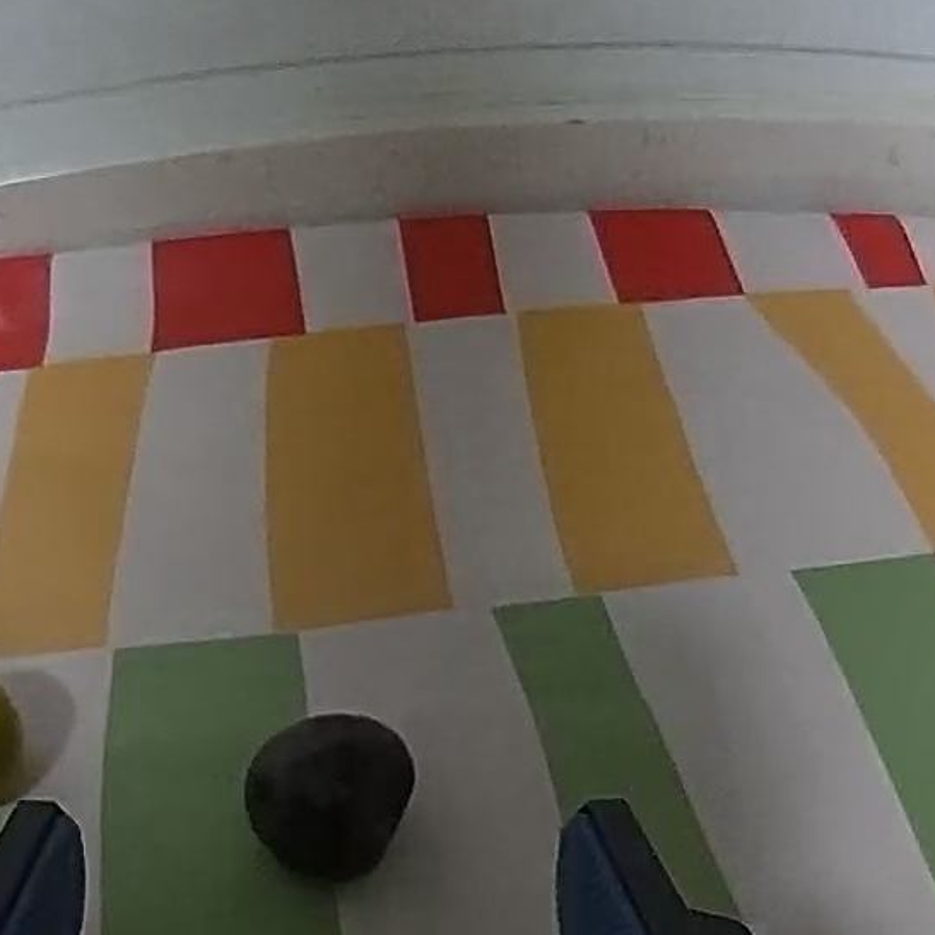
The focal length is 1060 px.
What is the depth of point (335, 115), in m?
0.30
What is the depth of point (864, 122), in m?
0.30
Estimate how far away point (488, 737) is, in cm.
19.4
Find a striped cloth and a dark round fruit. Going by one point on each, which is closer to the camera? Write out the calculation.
Striped cloth: at (783, 539), depth ≈ 22.5 cm
Dark round fruit: at (327, 785), depth ≈ 16.4 cm
Comparison: 16.4 < 22.5
Closer: dark round fruit
